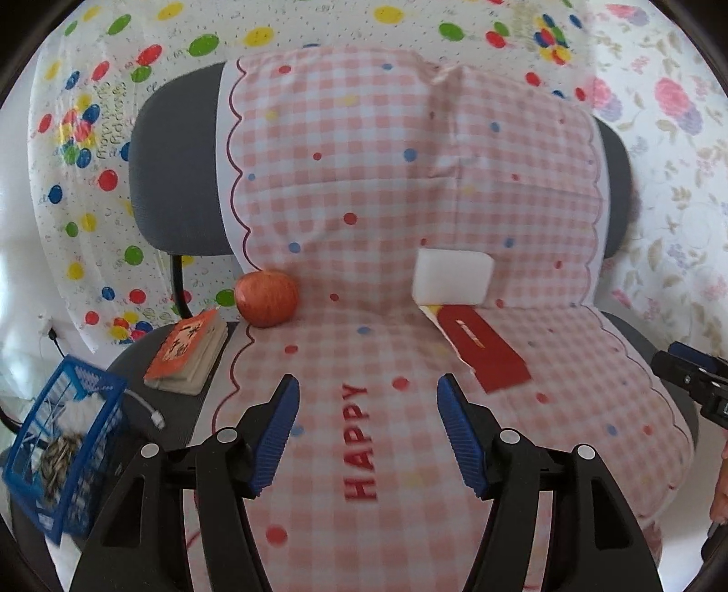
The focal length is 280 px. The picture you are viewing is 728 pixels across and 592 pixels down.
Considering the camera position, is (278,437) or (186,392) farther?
(186,392)

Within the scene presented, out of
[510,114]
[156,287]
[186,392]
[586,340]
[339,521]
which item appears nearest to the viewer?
[339,521]

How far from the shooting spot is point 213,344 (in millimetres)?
280

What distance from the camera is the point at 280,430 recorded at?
9.0 centimetres

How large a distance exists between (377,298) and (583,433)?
0.298m

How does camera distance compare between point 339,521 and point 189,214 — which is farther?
point 189,214

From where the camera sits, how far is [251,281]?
312 mm

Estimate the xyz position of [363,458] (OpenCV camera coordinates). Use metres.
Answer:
(-0.002, 0.112, 0.192)

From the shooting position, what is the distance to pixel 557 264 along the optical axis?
372 mm

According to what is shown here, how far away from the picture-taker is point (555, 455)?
6.3 cm

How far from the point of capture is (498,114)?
270 mm

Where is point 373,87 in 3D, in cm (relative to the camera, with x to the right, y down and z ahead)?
(0.8, -25.0, 24.2)

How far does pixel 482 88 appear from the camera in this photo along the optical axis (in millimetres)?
257

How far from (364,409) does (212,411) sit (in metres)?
0.143

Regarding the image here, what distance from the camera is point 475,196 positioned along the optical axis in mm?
309

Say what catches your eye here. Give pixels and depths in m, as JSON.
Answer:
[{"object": "white block", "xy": [453, 277], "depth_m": 0.343}, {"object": "checked seat cover", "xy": [569, 410], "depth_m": 0.221}]

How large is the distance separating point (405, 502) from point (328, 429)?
8.8cm

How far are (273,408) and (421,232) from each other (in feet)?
0.941
